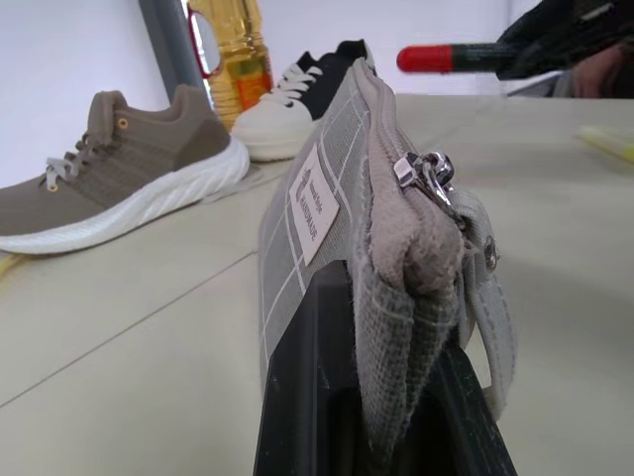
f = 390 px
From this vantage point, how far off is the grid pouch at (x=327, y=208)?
It's 13.0 centimeters away.

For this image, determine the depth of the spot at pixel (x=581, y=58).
Maybe 24.7 centimeters.

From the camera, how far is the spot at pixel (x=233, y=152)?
Roughly 42.0 centimeters.

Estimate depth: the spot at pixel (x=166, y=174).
It's roughly 37.7 centimeters from the lens.

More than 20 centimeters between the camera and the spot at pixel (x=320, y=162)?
No

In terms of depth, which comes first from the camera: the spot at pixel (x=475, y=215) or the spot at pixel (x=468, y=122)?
The spot at pixel (x=475, y=215) is closer.

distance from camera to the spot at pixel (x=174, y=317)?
Roughly 25.1 centimeters from the viewpoint.

